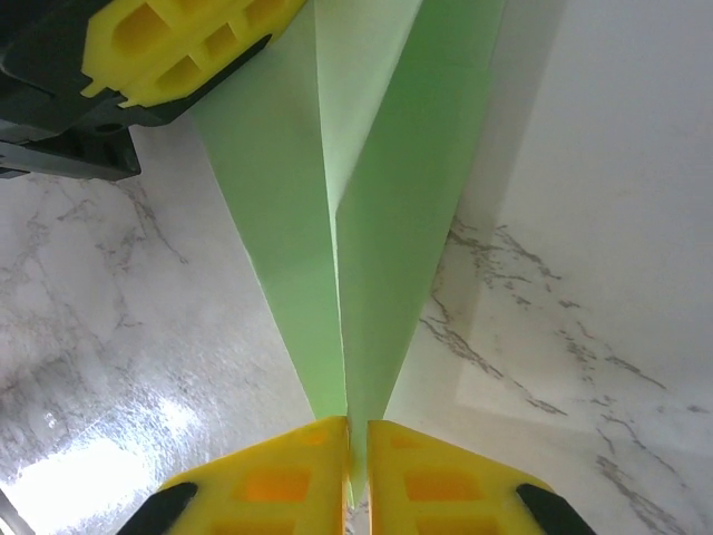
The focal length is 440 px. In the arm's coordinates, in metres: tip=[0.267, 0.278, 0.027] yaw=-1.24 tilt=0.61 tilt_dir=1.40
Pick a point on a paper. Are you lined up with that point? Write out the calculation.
Paper: pixel (340, 144)
Where the gripper would land if lowered vertically: (394, 409)
Offset right in the picture: about -0.012 m
Offset up in the picture: about 0.063 m
Picture right, in the arm's axes = (cos(yaw), sin(yaw)) = (cos(-1.24), sin(-1.24)) = (0.325, -0.946)
Picture up, in the arm's axes = (-sin(yaw), cos(yaw)) = (0.946, 0.325)
Move = offset right * picture right + offset up * picture up = -0.012 * (0.325, -0.946) + 0.063 * (0.946, 0.325) = (0.056, 0.032) m
Goal = tip + move = (0.267, 0.278) + (0.056, 0.032) = (0.323, 0.310) m
Length of the move = sqrt(0.056^2 + 0.032^2) = 0.064 m
Lined up (within 0.02 m)? 0.064 >= 0.02, so no
